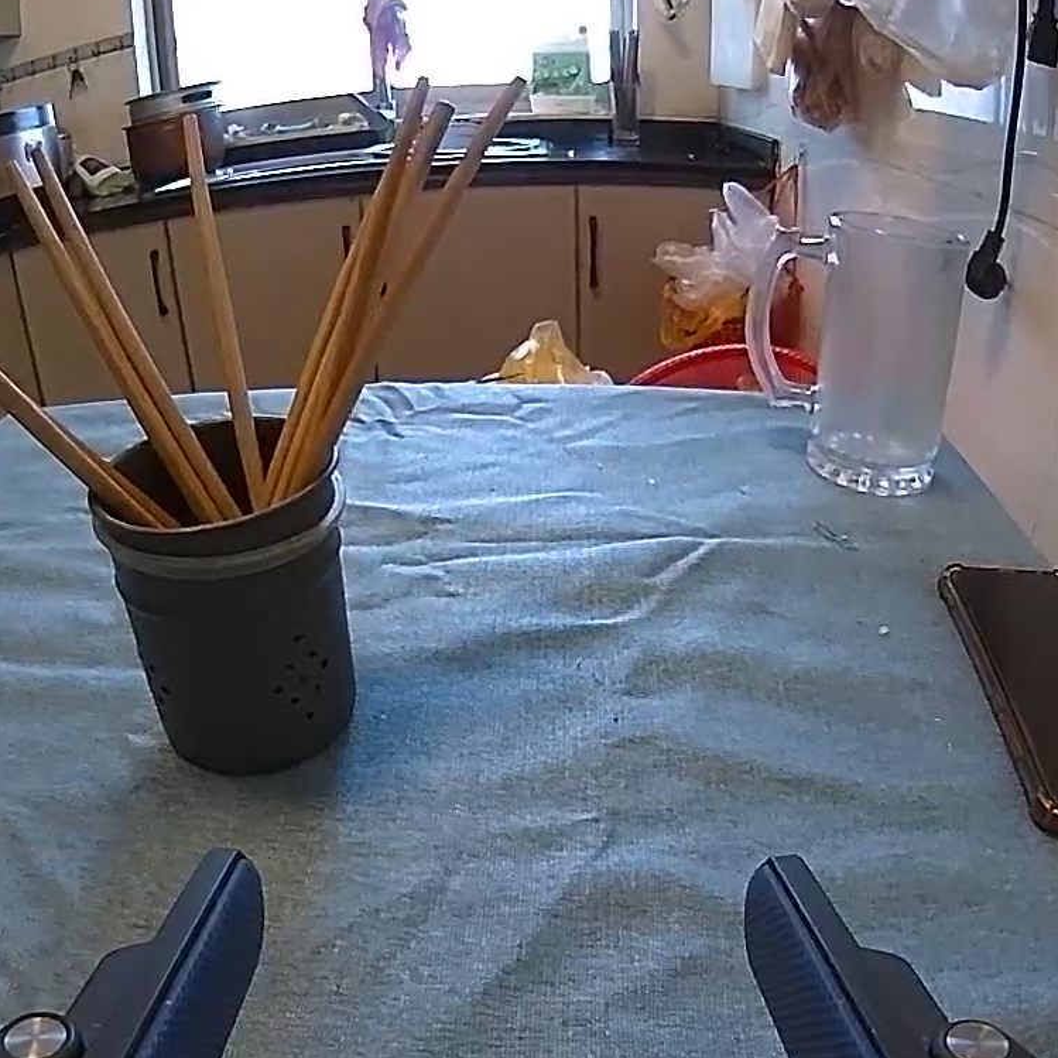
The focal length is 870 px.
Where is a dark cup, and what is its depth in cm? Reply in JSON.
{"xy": [238, 608], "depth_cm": 25.0}
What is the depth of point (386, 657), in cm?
34.4
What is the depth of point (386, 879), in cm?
25.6
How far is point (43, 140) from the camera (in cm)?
134.8
